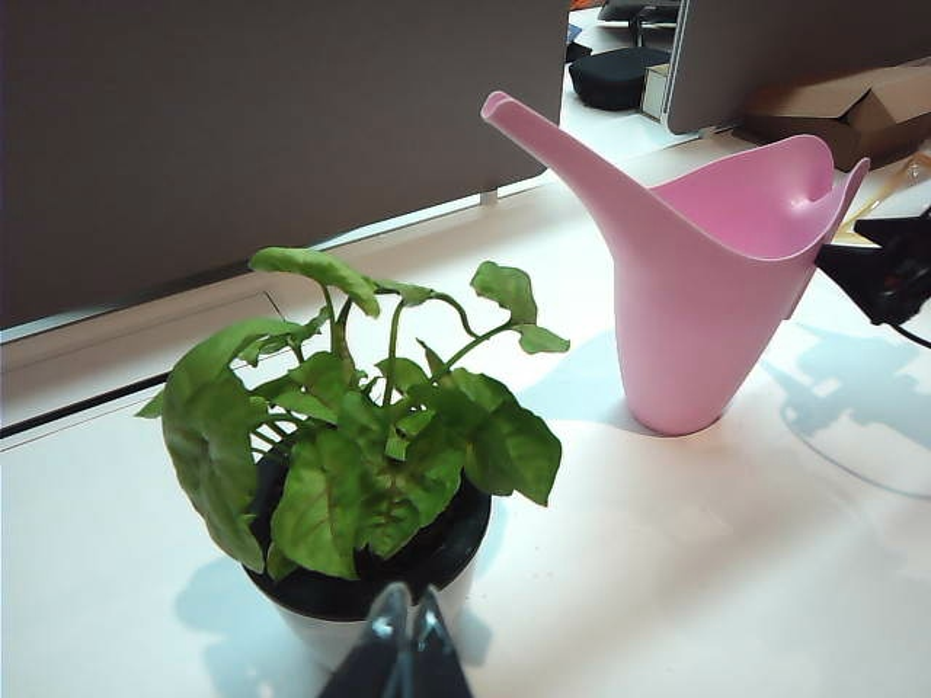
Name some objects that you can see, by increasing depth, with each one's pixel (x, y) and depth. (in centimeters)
- green potted plant: [332, 480], 25.3 cm
- cardboard box: [883, 115], 86.9 cm
- cardboard box: [656, 76], 107.4 cm

